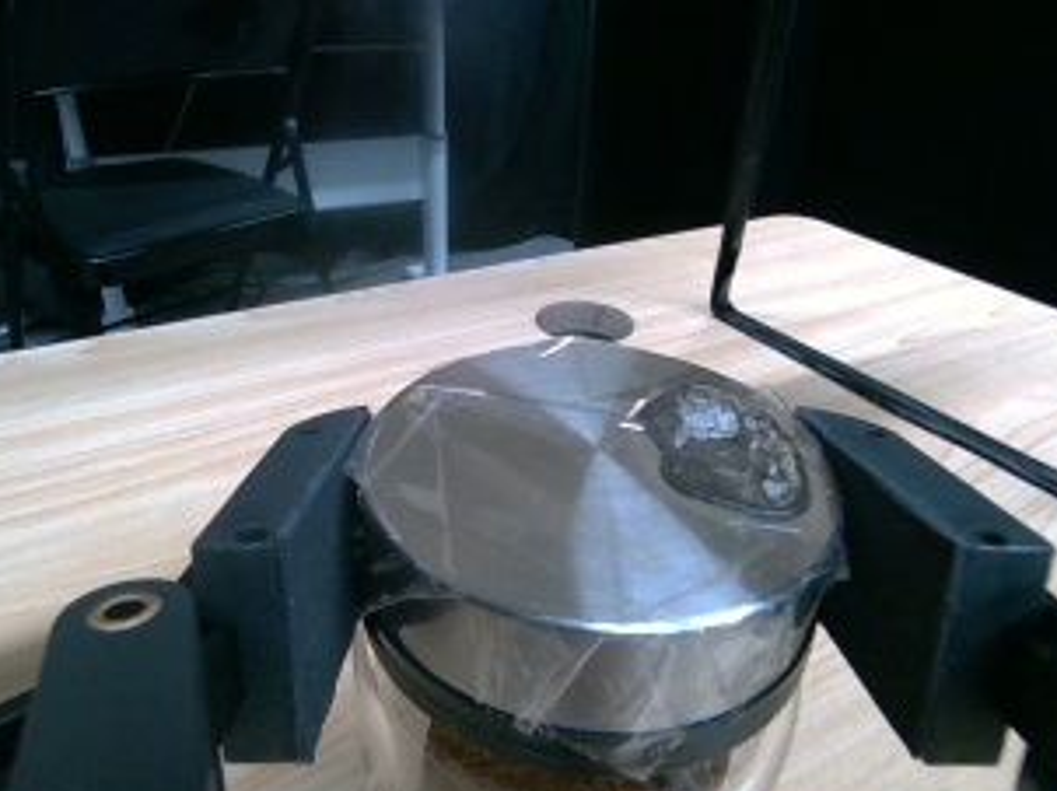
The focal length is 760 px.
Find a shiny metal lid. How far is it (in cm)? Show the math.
Location: (600, 498)
Opposite edges: (383, 535), (834, 535)
Apparent span = 834 - 383 = 451 px
Physical span ≈ 4.6 cm
Distance from the camera = focal length · physical span / apparent span = 760 · 4.6 / 451 = 7.8 cm
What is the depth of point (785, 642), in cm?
7.4
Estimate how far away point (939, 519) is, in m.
0.074
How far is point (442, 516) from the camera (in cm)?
7.8
